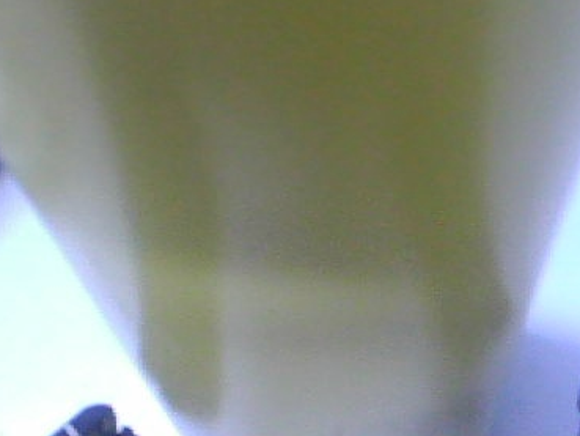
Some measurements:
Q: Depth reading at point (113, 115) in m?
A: 0.058m
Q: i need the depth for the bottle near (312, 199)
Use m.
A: 0.063m
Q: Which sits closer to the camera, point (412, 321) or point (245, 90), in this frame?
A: point (245, 90)
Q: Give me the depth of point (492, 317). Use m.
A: 0.091m
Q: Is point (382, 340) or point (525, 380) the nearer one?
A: point (382, 340)
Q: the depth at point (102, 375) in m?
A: 0.186m
